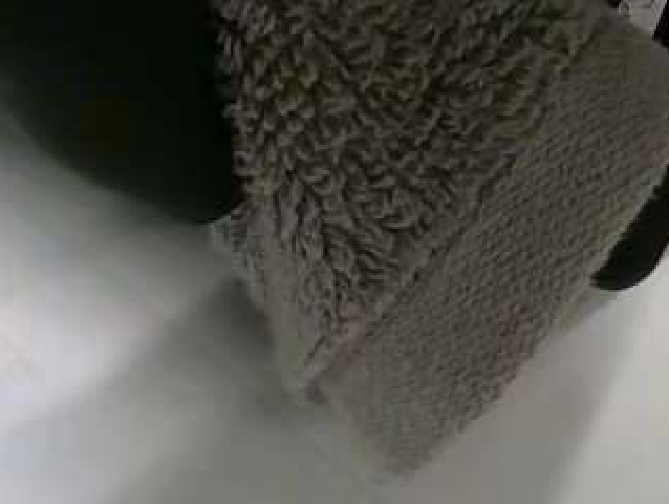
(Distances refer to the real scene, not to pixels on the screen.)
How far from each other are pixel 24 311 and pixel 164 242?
0.036 m

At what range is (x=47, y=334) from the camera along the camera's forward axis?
16.4 cm

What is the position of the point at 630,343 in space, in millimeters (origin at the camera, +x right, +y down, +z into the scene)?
(77, 24, 212)

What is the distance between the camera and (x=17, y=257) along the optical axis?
174mm

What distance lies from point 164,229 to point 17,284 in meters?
0.036

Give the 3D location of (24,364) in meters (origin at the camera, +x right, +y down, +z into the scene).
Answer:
(-0.059, 0.021, 0.158)

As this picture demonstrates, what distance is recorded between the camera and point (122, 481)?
5.84 inches

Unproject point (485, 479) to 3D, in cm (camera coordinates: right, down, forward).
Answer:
(3.2, 4.8, 17.1)

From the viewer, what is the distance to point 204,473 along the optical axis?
6.06 inches

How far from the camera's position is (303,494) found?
0.157 meters

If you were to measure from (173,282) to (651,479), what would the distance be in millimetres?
116

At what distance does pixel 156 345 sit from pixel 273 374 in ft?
0.082

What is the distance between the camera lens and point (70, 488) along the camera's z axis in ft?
0.475

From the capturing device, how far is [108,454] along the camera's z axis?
5.95 inches

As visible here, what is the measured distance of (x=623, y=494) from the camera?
17.9cm

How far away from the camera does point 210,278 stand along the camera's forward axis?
0.186 meters
